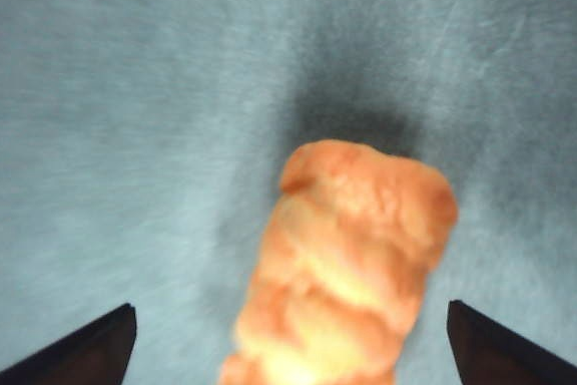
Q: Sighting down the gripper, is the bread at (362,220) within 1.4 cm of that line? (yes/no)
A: no
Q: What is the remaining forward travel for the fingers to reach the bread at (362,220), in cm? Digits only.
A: 1.0
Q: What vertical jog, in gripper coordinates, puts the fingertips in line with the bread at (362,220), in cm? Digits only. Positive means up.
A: 2.4
